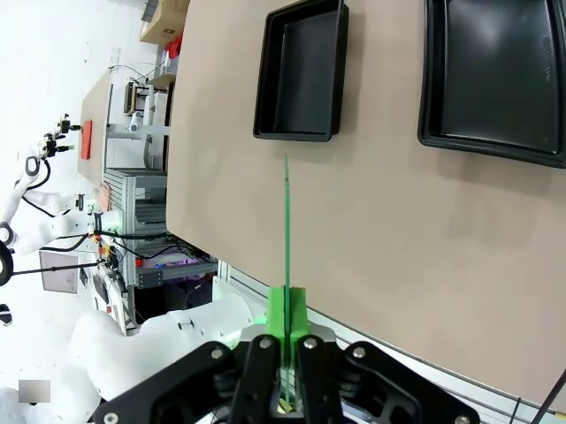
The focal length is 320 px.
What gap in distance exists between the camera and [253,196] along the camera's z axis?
1.570 feet

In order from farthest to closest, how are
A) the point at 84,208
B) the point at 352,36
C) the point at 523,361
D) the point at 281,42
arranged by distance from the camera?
the point at 84,208
the point at 281,42
the point at 352,36
the point at 523,361

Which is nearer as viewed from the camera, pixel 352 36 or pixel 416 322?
pixel 416 322

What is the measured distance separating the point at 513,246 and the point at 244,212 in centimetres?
37.9

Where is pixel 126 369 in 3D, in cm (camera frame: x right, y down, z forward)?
(-28.7, 27.5, 48.4)

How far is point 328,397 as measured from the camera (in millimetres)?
79

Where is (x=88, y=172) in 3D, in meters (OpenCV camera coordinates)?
(-1.184, -0.286, 1.665)

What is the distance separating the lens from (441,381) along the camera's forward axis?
1.293ft

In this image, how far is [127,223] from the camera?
1.518 metres

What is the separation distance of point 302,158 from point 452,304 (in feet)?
0.815

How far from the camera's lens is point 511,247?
224 millimetres

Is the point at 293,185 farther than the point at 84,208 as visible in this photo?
No

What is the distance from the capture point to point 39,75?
2.065 metres

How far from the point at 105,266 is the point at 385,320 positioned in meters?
2.006

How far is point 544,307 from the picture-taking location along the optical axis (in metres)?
0.198

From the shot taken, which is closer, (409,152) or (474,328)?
(474,328)

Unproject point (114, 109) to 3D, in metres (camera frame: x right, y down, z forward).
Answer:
(-1.656, -1.078, 2.678)

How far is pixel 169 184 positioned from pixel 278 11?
47.5cm

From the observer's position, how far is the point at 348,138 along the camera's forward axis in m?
0.346

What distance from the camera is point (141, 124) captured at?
1466 mm

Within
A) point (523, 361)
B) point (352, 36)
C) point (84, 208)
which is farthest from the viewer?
point (84, 208)

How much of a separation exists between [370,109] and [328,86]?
68 millimetres

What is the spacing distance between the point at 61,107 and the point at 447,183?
125.42 inches
